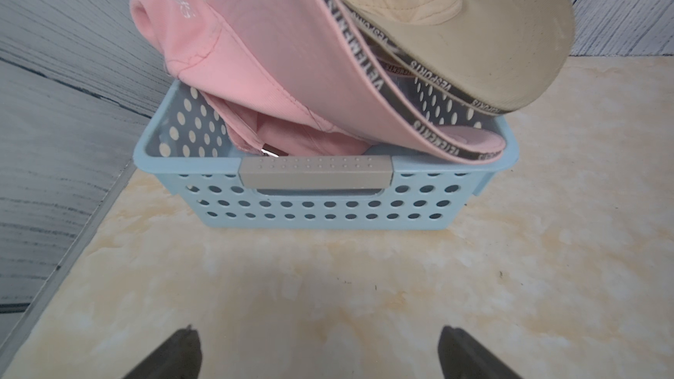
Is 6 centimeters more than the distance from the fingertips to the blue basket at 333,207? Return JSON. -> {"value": false}
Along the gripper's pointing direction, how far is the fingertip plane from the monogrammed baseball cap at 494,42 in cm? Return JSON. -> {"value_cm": 12.4}
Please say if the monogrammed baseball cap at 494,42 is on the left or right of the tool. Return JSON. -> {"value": "right"}
